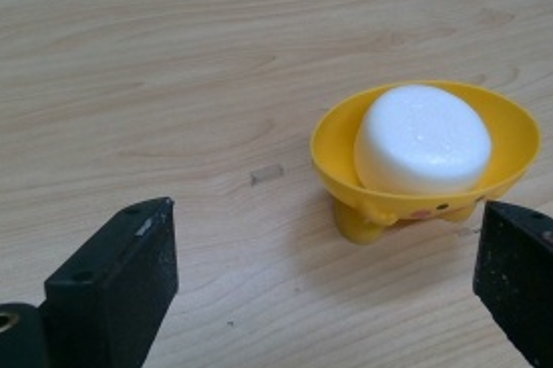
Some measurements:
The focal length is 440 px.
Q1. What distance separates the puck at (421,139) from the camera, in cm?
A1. 20.8

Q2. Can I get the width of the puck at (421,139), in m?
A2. 0.065

